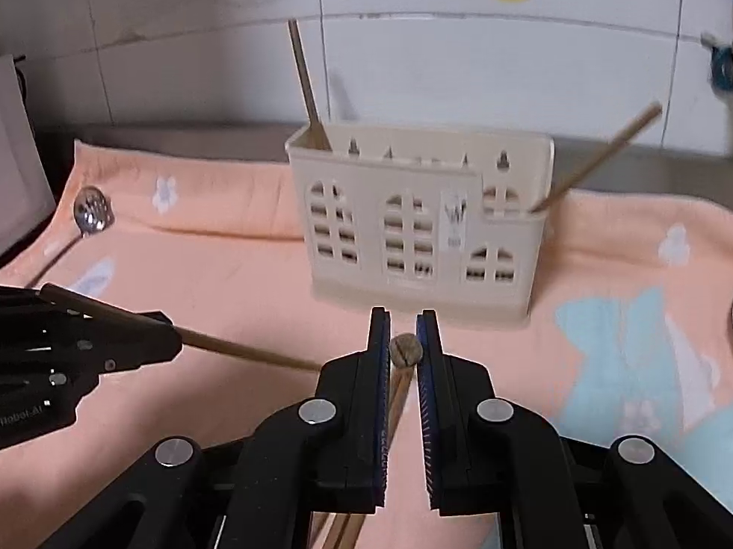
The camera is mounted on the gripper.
1. If this photo were mirrored side-to-side, on which side of centre would the metal ladle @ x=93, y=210 be: left or right?
[A] right [B] left
[A] right
2. Which vertical edge of the frame is the closest one to the metal ladle, left or right?
[A] right [B] left
[B] left
